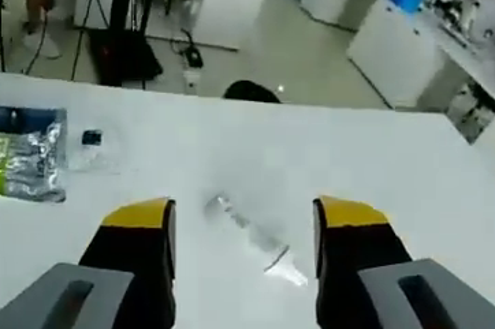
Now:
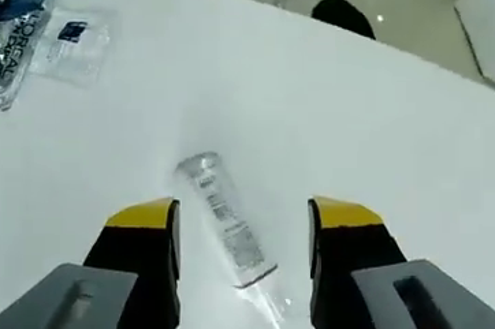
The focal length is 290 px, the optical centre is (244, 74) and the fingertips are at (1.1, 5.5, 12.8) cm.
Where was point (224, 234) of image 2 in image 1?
[250, 236]
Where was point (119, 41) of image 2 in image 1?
[131, 140]
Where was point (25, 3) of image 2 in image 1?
[39, 118]
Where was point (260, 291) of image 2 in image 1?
[285, 264]
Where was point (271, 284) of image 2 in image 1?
[291, 258]
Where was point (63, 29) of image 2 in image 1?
[83, 136]
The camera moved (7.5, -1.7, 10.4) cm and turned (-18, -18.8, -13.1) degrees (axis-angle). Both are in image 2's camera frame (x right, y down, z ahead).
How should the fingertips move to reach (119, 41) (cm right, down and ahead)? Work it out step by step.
Same point in image 1: (131, 140)
Lens distortion: small
Without the rotation = (131, 140) rotated by (18, 18.8, 13.1) degrees = (231, 32)
Shift in x = 231 - 119 = 112 px
Pixels from centre = 231 - 244 = -13 px
Depth = (focal length * move right - pixels from centre * move ahead) / shift = (290 * 7.5 - (-13) * 10.4) / 112 = (2175 - (-135.2)) / 112 = 2310.2 / 112 = 20.6 cm
Right of the camera ~ -9.6 cm
Down from the camera ~ -2.5 cm
Offset = (right, down, depth) - fingertips = (-9.6, -2.5, 20.6) - (1.1, 5.5, 12.8) = (-10.7, -8.0, 7.8) cm
Between the fingers? no
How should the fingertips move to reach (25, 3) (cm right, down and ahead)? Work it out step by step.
Same point in image 1: (39, 118)
Lens distortion: too large to triangulate
Depth by eye ~ 20.0 cm
Right of the camera ~ -19.7 cm
Down from the camera ~ -6.4 cm
Offset = (right, down, depth) - fingertips = (-19.7, -6.4, 20.0) - (1.1, 5.5, 12.8) = (-20.8, -11.9, 7.2) cm
Between the fingers? no
